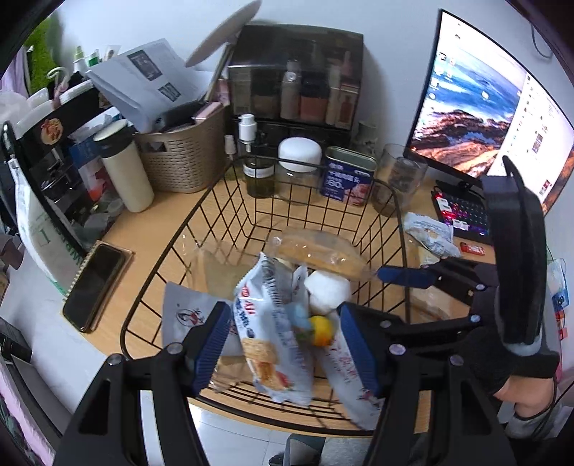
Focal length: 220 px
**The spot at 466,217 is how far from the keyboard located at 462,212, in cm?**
1.5

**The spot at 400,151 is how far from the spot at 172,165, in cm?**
42.0

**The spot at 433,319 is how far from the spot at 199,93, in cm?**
64.2

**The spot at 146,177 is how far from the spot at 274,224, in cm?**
26.5

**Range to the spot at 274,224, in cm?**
35.9

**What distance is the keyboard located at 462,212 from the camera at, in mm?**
377

